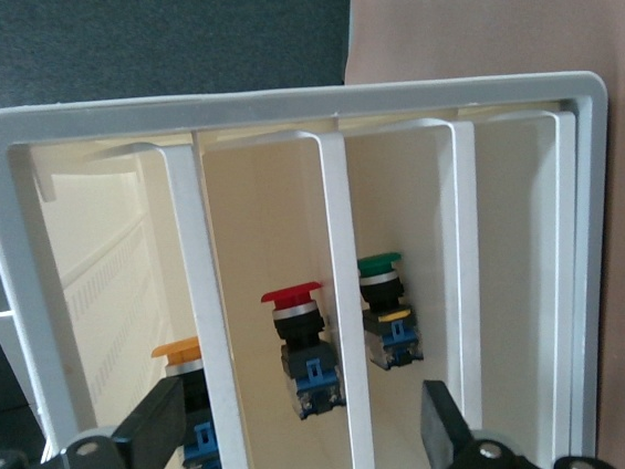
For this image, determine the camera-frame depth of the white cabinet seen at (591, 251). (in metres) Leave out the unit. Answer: 0.235
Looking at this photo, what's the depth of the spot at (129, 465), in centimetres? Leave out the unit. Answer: 11.4
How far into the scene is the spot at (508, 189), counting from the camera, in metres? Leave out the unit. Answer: 0.262
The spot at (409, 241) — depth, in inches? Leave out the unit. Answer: 11.4
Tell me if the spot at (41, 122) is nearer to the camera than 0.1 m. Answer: Nope
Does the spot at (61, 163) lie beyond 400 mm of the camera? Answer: Nope
